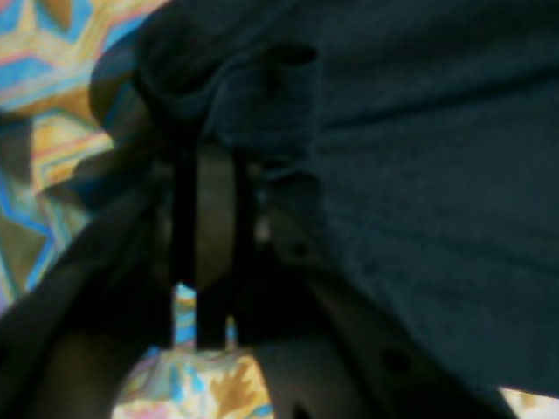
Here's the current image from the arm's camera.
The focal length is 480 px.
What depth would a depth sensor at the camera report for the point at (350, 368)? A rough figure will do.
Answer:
It's 7cm away.
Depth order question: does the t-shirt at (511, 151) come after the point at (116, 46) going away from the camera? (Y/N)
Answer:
Y.
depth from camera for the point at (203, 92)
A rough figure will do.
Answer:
About 13cm from the camera.
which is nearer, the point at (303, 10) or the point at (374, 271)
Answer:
It's the point at (303, 10).
